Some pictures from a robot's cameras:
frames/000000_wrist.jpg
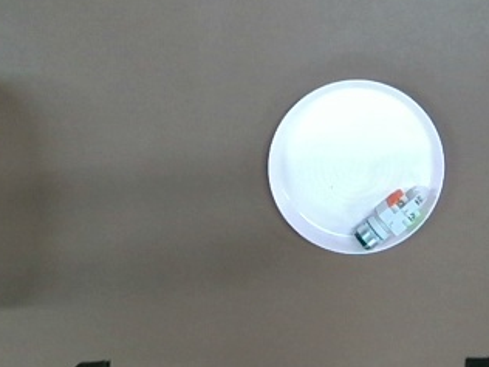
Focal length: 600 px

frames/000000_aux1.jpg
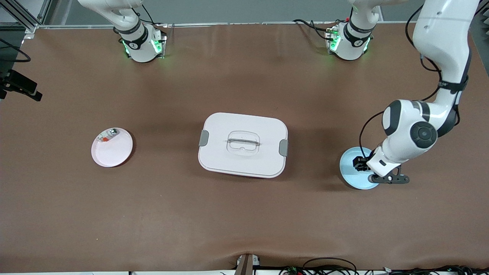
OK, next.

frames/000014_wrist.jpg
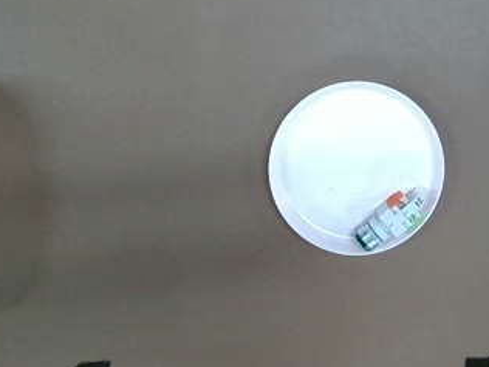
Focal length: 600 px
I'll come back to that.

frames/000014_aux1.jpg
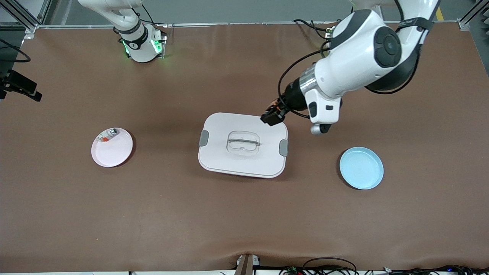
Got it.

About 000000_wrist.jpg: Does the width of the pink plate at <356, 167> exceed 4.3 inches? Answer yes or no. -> yes
